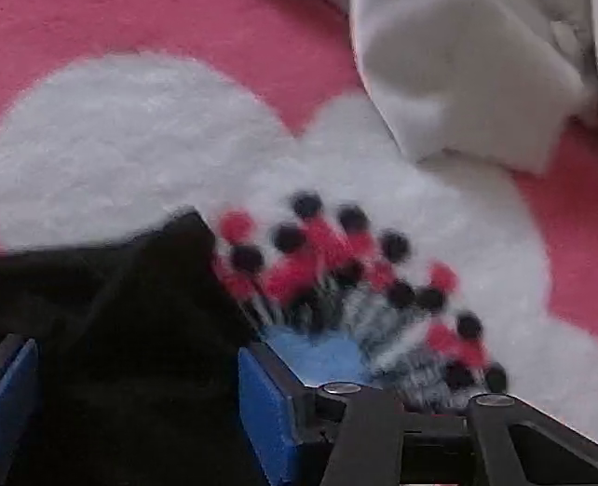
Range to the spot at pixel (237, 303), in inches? 6.9 in
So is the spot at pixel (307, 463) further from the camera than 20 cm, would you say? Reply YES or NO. NO
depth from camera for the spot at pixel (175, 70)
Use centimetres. 22.1 cm
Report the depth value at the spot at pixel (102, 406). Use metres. 0.149 m
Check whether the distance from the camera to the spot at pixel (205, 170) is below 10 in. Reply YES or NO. YES
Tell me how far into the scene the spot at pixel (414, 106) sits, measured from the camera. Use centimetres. 23.9 cm
